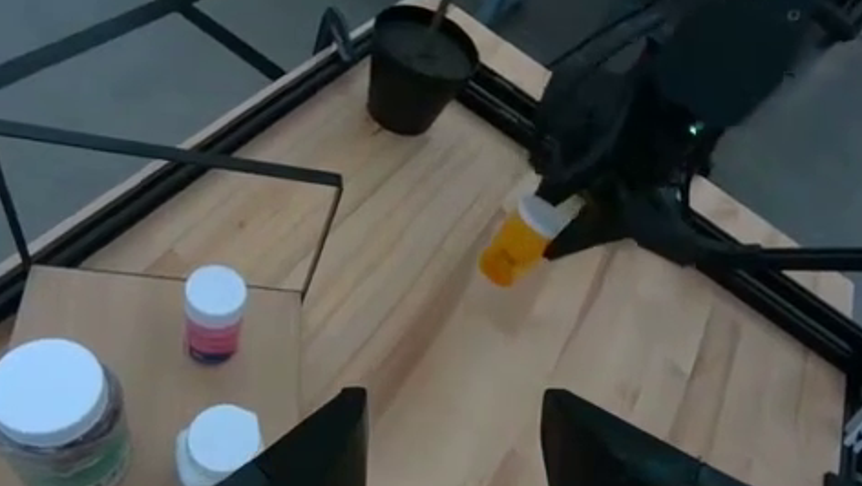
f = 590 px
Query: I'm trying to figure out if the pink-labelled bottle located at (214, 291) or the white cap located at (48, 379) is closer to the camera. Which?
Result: The white cap, it seems.
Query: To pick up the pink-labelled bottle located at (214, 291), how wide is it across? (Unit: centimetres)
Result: Something like 3.5 cm.
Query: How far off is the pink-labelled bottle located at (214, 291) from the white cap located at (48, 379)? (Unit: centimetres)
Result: ~11.8 cm
